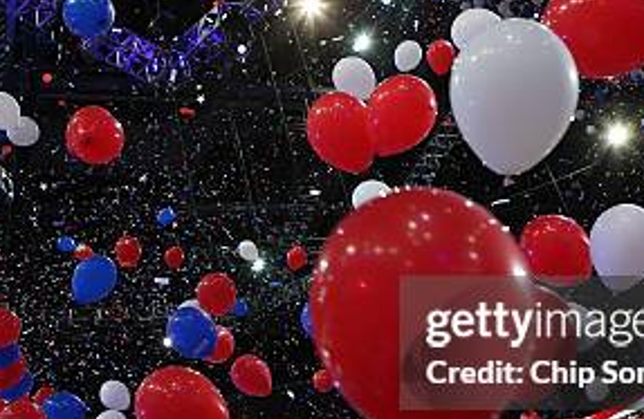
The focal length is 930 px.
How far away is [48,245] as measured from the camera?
25.8ft

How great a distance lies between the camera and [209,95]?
6.95 metres

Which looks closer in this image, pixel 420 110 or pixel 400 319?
pixel 400 319

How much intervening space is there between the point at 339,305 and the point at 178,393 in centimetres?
143

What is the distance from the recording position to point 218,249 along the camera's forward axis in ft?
27.7

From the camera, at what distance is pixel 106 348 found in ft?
32.8

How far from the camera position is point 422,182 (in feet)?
25.6

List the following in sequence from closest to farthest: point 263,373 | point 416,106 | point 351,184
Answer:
point 416,106 < point 263,373 < point 351,184

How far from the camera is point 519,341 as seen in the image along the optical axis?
219 centimetres

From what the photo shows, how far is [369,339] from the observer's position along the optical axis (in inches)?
78.7

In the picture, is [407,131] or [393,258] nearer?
[393,258]

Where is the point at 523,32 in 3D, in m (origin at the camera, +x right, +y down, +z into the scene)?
(0.49, -0.43, 2.29)

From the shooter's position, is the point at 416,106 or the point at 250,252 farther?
the point at 250,252

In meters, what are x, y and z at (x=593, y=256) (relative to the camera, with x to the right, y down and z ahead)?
(0.99, 0.17, 3.45)

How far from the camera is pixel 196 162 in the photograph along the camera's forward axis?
7733 millimetres

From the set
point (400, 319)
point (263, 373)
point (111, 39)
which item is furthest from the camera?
point (111, 39)

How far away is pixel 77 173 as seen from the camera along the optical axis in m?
7.36

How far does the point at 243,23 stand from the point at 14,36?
4.78 feet

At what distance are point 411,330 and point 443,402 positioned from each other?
0.22 metres

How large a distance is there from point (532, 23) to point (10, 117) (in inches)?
123

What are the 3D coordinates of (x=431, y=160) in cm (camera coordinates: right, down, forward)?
(90, -41, 770)

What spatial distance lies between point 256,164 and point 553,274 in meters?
5.02

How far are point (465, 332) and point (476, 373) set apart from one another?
0.52 feet
